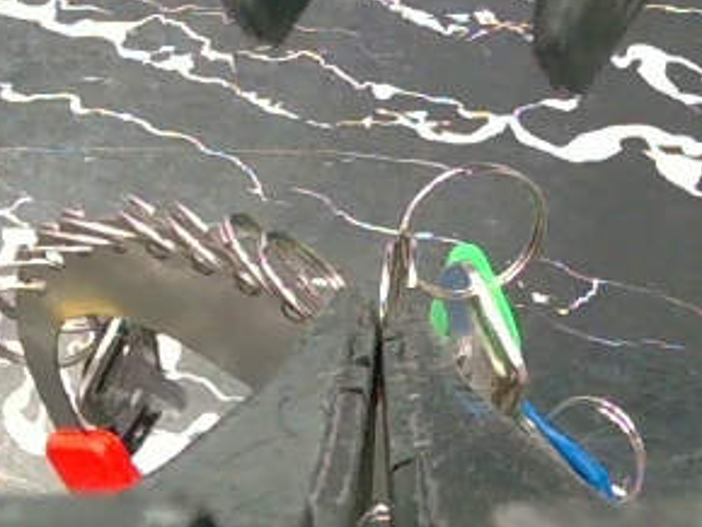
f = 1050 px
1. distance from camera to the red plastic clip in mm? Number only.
188
